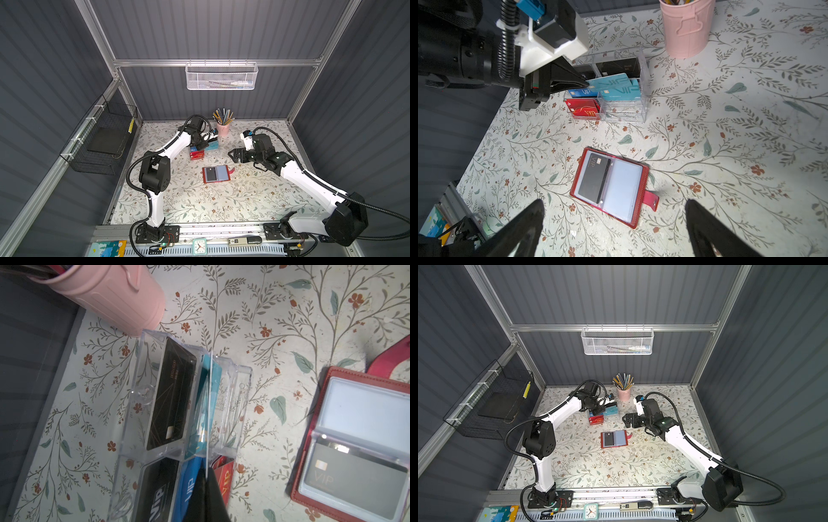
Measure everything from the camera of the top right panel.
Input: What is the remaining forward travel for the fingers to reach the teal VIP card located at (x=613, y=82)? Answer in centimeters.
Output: Approximately 22.8cm.
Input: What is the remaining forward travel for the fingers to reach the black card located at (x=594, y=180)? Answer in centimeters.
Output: Approximately 16.3cm.
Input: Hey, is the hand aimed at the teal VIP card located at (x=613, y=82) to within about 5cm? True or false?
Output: True
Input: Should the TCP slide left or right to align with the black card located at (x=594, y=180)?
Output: Left, judging by the image.
